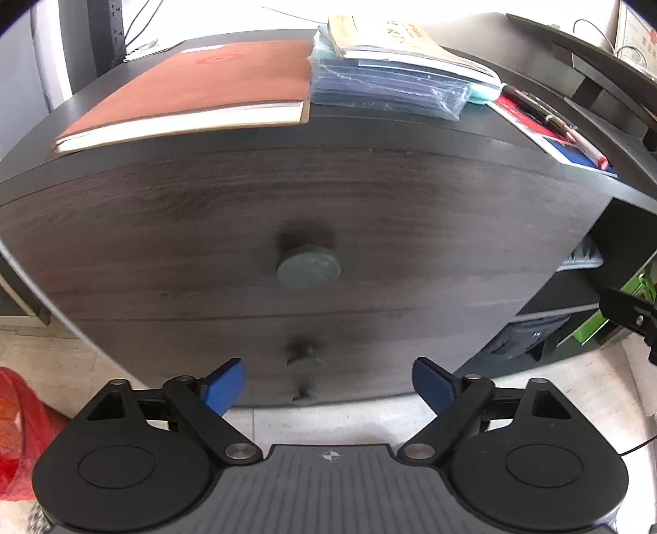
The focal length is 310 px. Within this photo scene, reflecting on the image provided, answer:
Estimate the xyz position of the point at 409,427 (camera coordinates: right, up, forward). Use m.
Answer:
(0.164, -0.297, 0.595)

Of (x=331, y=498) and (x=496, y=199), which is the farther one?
(x=496, y=199)

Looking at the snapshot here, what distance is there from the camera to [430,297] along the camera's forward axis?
0.288 metres

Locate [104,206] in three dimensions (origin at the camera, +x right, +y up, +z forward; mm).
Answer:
(-149, 54, 153)

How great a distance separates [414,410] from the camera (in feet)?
2.022

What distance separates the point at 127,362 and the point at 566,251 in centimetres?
57.4

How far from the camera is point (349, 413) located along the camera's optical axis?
0.609m

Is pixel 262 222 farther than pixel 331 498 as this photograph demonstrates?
Yes

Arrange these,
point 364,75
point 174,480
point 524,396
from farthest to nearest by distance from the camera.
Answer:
point 364,75 > point 524,396 > point 174,480

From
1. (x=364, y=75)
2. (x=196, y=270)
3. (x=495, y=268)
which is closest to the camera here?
(x=364, y=75)

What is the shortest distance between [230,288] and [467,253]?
0.199 meters

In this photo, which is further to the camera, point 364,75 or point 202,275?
point 202,275

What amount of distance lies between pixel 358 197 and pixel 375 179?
0.016 meters

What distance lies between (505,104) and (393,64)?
15.8cm

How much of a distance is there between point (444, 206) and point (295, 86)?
0.120 m

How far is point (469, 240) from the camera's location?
221 millimetres

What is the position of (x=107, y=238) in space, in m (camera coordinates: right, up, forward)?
(-0.164, 0.037, 0.176)

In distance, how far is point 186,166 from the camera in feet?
0.469

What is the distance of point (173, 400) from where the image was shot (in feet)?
0.255

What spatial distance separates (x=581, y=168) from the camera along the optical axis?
0.154 meters

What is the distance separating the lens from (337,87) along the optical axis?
0.424 feet

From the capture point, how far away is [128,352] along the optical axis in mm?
334

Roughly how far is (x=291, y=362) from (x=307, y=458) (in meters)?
0.294
